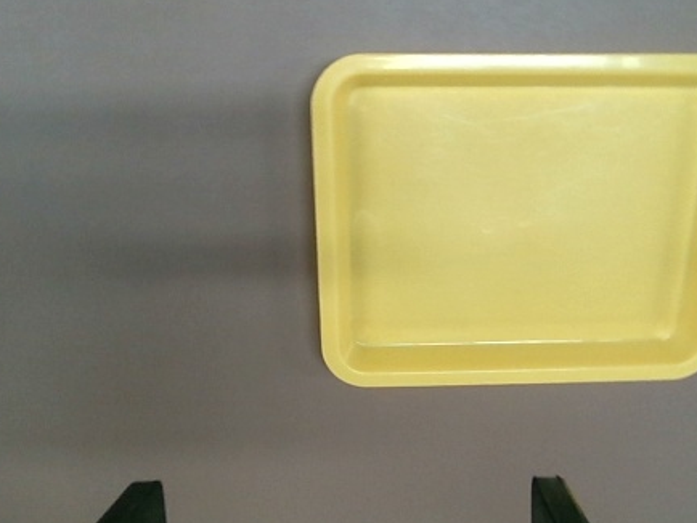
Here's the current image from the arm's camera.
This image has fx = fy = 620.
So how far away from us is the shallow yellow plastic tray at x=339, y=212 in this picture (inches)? about 18.9in
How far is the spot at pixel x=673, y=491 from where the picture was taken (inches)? about 22.8in
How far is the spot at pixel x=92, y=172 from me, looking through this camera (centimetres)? about 49.4cm
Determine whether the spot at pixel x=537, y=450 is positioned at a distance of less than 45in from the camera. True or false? true
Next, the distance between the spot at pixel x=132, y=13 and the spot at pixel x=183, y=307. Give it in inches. about 9.0in
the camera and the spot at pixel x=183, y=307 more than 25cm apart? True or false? true
